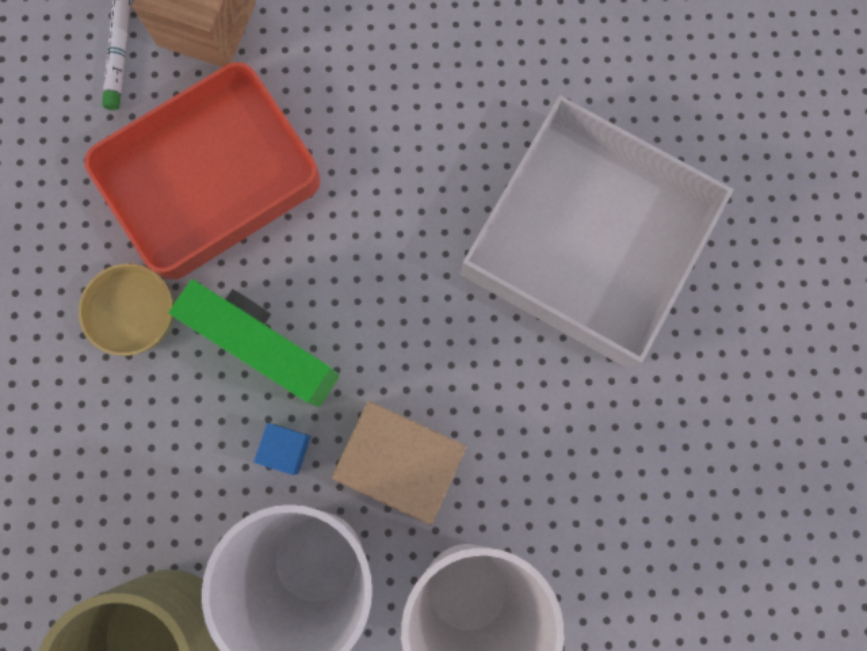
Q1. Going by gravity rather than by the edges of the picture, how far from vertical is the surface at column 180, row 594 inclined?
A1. 0 degrees.

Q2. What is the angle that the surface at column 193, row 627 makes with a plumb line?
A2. 0 degrees.

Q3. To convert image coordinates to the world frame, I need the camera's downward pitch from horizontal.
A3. 81 degrees.

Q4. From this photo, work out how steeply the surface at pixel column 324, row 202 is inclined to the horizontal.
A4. 0 degrees.

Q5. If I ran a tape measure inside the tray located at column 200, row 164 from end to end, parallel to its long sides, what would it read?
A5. 0.103 m.

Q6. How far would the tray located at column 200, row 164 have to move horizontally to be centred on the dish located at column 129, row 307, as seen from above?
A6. 0.089 m.

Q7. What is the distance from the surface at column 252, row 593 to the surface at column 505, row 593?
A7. 0.133 m.

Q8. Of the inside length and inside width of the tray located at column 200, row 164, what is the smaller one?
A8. 0.080 m.

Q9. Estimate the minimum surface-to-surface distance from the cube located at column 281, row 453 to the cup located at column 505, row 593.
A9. 0.084 m.

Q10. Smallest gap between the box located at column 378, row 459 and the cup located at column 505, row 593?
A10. 0.015 m.

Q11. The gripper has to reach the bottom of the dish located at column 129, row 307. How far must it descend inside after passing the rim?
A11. 0.009 m.

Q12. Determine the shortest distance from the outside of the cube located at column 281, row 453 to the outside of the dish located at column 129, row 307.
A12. 0.076 m.

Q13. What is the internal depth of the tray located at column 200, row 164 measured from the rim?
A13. 0.017 m.

